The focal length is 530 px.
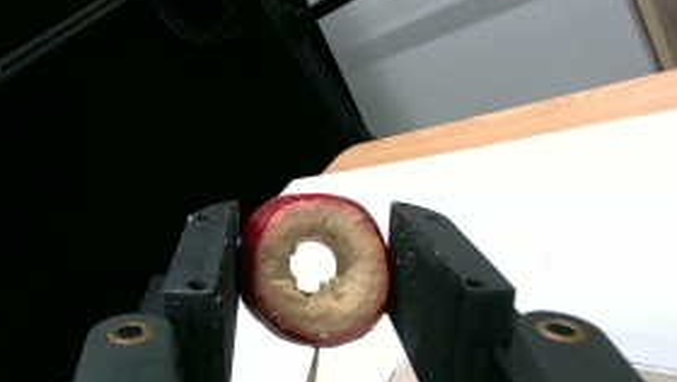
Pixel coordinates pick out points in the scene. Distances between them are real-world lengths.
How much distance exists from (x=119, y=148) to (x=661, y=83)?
39.74 inches

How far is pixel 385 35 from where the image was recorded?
168.3cm

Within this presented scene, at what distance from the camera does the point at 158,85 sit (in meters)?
1.20

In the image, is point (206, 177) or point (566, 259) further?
point (206, 177)

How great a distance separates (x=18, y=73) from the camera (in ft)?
3.25

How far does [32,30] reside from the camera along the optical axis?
3.329 ft

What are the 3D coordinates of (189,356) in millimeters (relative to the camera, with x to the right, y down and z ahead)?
(-20, 22, 67)

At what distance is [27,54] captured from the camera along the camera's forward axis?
989 mm

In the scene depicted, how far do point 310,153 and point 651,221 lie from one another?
1242mm

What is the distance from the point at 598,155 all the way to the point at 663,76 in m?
0.13

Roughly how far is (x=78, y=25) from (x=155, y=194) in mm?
397

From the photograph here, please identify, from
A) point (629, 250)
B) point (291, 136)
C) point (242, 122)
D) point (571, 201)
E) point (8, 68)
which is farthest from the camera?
point (291, 136)

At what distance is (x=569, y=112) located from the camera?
46.2cm

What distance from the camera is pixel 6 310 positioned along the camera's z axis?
95.6cm

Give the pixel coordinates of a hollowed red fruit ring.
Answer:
[315,269]

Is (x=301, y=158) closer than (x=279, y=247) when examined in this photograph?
No

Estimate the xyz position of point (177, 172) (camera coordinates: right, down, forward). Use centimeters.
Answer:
(-38.5, -4.4, 122.0)

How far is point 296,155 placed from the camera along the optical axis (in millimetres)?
1464
